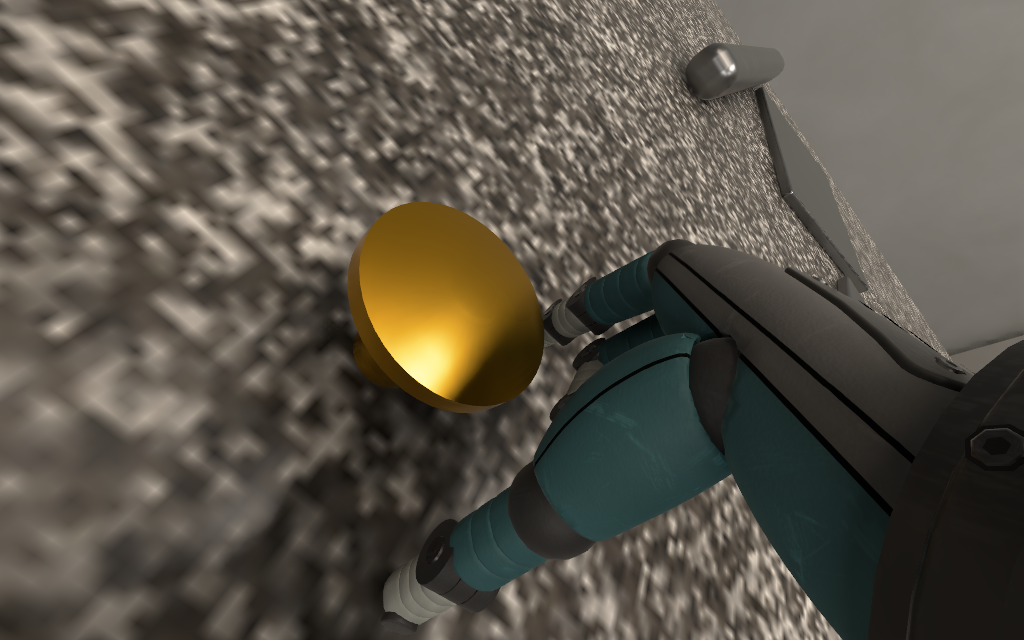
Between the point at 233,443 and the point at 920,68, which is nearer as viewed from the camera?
the point at 233,443

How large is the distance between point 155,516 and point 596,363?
0.111 m

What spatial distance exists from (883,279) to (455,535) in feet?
3.712

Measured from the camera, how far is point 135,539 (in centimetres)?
9.7

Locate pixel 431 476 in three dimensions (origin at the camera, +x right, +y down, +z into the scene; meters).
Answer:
(-0.023, 0.046, 0.144)

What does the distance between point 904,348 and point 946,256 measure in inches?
97.81

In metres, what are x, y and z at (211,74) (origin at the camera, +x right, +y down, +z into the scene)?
(-0.091, -0.074, 0.149)

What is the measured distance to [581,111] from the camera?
32.1 cm

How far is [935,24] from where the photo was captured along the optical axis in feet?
5.065

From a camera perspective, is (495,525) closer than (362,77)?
Yes

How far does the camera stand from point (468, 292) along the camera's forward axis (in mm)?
120

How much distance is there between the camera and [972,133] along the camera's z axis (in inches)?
65.65

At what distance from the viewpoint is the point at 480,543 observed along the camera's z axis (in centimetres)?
9.6

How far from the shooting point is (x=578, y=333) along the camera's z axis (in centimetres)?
16.3

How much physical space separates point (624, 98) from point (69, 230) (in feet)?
1.204

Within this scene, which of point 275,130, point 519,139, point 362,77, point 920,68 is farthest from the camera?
point 920,68

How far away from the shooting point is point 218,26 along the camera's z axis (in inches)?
6.23

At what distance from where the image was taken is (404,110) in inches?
7.99

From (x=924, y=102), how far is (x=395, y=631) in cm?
224.9

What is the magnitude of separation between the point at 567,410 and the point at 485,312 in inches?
1.63

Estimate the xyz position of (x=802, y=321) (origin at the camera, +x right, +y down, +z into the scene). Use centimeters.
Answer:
(4.1, 0.0, 6.9)

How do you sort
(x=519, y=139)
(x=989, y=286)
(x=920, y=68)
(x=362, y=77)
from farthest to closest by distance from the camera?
(x=989, y=286) > (x=920, y=68) > (x=519, y=139) > (x=362, y=77)
